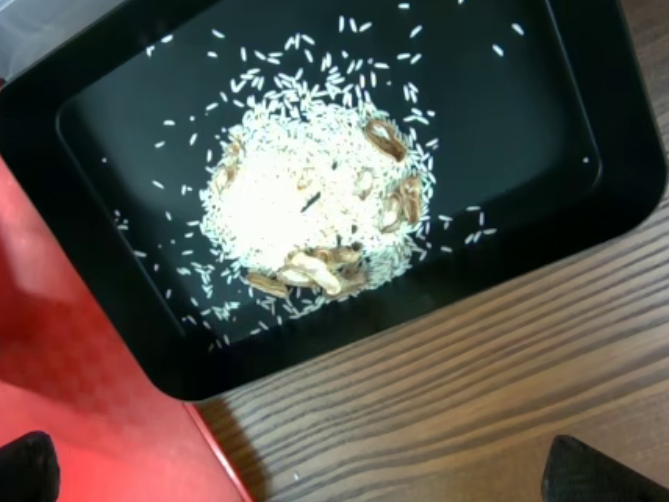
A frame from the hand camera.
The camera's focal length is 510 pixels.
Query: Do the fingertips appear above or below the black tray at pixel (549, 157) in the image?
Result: below
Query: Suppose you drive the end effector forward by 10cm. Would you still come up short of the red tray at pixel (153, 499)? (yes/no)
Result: yes
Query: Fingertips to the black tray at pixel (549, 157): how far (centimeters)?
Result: 21.9cm
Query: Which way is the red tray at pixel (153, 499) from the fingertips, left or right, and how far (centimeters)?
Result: left 10.6cm
